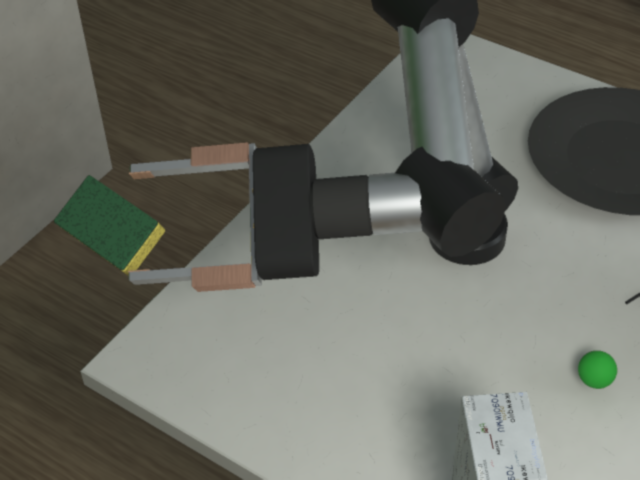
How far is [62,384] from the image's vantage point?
7.094 feet

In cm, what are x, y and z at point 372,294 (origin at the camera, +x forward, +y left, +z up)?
(135.7, -6.4, -6.6)

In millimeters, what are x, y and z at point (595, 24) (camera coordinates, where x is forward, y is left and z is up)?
(2925, -721, 564)

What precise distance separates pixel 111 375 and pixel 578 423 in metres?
0.527

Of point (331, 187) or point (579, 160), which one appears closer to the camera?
point (331, 187)

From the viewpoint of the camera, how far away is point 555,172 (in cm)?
147.8

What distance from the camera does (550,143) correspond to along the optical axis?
152.1 centimetres

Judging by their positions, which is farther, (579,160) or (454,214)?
(579,160)

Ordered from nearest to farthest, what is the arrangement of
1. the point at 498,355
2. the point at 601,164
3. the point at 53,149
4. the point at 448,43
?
the point at 448,43, the point at 498,355, the point at 601,164, the point at 53,149

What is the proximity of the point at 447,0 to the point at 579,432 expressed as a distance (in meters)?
0.490

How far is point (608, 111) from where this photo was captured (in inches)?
61.76

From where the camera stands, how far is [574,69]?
279.7cm

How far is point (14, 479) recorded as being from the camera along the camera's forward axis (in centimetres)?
201.9

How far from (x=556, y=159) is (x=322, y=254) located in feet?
1.156

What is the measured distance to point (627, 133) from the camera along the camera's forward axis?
1.542 m

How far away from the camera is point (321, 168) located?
1513 mm

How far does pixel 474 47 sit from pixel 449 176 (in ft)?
2.409

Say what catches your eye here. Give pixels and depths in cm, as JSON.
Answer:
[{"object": "sponge", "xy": [109, 225], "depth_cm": 106.2}]
